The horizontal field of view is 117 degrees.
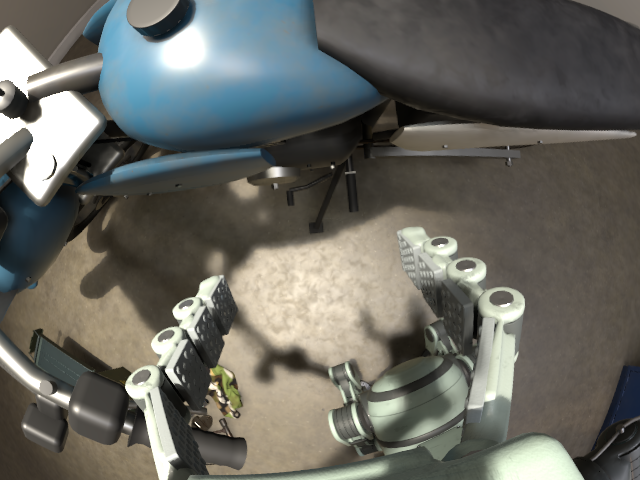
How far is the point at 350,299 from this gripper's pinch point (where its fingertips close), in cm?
93.2

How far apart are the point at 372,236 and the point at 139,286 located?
3.037ft

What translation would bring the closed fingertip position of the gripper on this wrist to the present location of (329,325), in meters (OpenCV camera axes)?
(0.035, 0.271, 0.894)

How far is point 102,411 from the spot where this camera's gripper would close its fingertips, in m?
0.201

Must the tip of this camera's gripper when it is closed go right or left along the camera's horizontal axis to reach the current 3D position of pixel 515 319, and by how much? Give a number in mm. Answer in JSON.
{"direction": "right", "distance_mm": 58}

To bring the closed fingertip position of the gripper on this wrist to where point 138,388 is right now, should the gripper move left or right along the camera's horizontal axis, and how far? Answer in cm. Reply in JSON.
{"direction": "left", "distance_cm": 5.6}

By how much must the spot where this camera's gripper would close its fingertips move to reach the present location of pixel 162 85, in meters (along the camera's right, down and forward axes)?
(-0.148, -0.168, 0.100)

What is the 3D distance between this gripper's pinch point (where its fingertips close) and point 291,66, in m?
0.237

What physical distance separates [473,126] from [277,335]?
2.919 ft

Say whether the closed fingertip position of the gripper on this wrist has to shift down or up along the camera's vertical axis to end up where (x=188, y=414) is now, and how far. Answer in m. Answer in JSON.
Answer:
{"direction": "down", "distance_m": 0.043}

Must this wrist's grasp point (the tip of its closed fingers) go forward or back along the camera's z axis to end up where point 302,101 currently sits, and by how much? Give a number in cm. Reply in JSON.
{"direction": "forward", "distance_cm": 16.0}

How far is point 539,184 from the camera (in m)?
1.102

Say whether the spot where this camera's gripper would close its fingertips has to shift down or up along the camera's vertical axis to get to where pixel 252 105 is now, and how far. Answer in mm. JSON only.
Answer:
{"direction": "up", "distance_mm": 154}

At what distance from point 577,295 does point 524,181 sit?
54.6 cm

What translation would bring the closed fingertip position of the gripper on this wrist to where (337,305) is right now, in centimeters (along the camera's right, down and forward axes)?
(6.3, 20.3, 90.5)

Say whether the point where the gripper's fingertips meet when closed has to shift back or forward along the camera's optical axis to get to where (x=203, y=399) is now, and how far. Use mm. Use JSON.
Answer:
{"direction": "back", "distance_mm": 46}

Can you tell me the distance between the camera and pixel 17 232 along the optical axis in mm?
272

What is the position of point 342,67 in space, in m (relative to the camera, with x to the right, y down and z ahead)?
(0.024, -0.188, 0.305)

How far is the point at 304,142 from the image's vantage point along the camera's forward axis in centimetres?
70.0

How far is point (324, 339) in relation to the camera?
1.033 m
